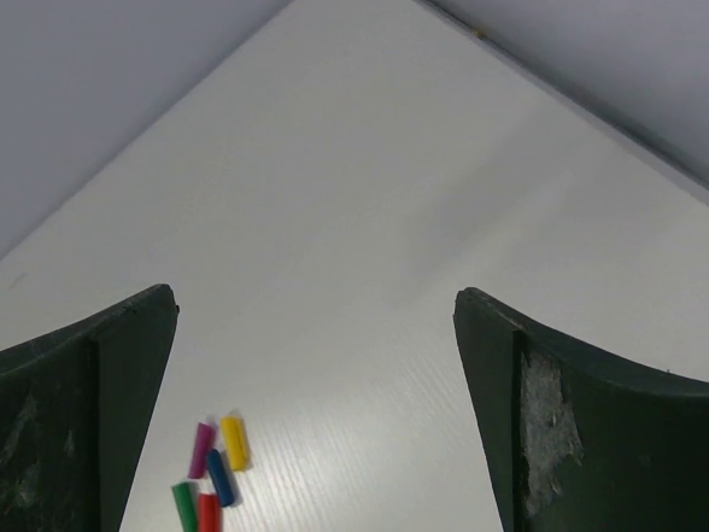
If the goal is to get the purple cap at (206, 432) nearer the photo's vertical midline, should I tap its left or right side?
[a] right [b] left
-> [b] left
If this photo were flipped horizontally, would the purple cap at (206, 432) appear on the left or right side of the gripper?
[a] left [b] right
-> [b] right
